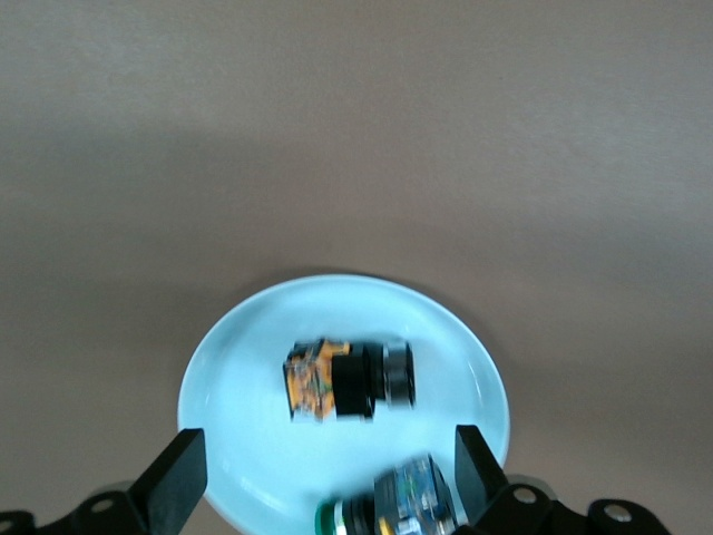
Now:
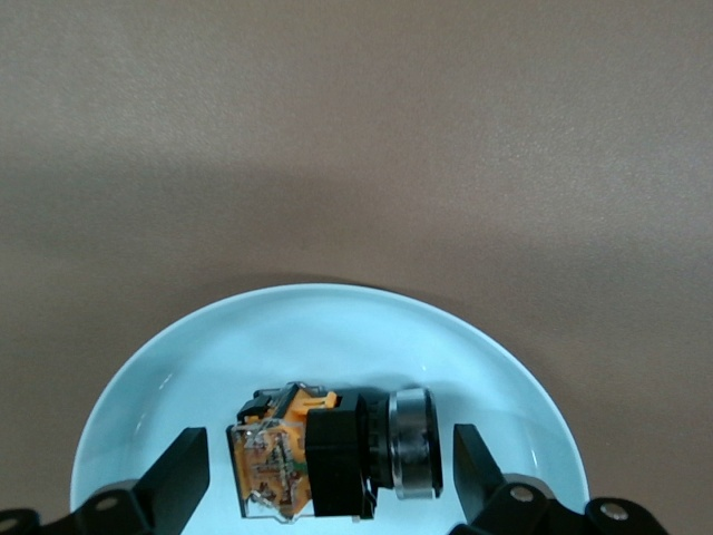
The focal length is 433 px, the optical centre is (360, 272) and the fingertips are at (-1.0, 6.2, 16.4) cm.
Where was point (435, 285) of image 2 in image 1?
[415, 274]
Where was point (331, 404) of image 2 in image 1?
[346, 351]
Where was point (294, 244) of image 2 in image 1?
[321, 246]
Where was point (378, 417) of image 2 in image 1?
[376, 359]
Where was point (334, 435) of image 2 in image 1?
[349, 368]
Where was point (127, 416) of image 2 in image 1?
[210, 361]
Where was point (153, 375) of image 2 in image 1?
[227, 334]
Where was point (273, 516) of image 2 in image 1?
[310, 421]
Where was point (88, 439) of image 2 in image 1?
[188, 376]
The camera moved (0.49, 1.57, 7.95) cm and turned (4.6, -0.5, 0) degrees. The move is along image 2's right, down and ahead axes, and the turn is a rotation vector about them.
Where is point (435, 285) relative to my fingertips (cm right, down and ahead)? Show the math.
Match in image 1: (415, 274)
Lens distortion: small
With the camera's turn undone = (415, 274) rotated by (-4.6, 0.5, 0) degrees = (419, 309)
Parallax in y = 309 - 285 = 24 px
Pixels from centre = 309 - 272 = 37 px
Depth = (focal length * move down - pixels from centre * move ahead) / parallax = (433 * 1.57 - 37 * 7.95) / 24 = (679.81 - 294.15) / 24 = 385.66 / 24 = 16.1 cm
Right of the camera = (x - centre x) * depth / focal length = (435 - 360) * 16.1 / 433 = 2.8 cm
Down from the camera = (y - centre y) * depth / focal length = (285 - 272) * 16.1 / 433 = 0.5 cm
Offset = (right, down, depth) - fingertips = (2.8, 0.5, 16.1) - (-1.0, 6.2, 16.4) = (3.8, -5.7, -0.3) cm
Between the fingers? no
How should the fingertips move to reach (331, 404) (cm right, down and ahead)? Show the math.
Match in image 1: (346, 351)
Lens distortion: small
With the camera's turn undone = (346, 351) rotated by (-4.6, 0.5, 0) degrees = (350, 388)
Parallax in x = 350 - 331 = 19 px
Pixels from centre = 350 - 360 = -10 px
Depth = (focal length * move right - pixels from centre * move ahead) / parallax = (433 * 0.49 - (-10) * 7.95) / 19 = (212.17 - (-79.5)) / 19 = 291.67 / 19 = 15.4 cm
Right of the camera = (x - centre x) * depth / focal length = (331 - 360) * 15.4 / 433 = -1.0 cm
Down from the camera = (y - centre y) * depth / focal length = (404 - 272) * 15.4 / 433 = 4.7 cm
Offset = (right, down, depth) - fingertips = (-1.0, 4.7, 15.4) - (-1.0, 6.2, 16.4) = (0.0, -1.5, -1.0) cm
Between the fingers? maybe
